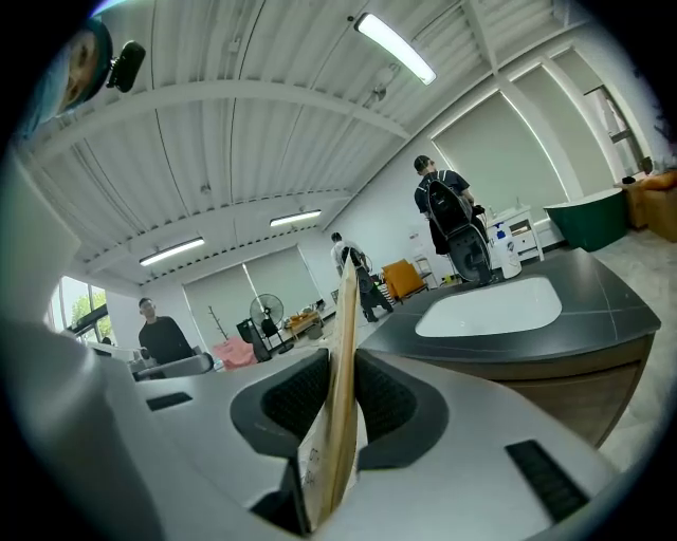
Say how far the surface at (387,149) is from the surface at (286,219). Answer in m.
2.509 m
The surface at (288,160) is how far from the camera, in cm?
204.8 cm
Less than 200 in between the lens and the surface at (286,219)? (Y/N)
Y
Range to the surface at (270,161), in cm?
190.0 cm
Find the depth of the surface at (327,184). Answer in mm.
3218 mm
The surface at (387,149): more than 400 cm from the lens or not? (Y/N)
N
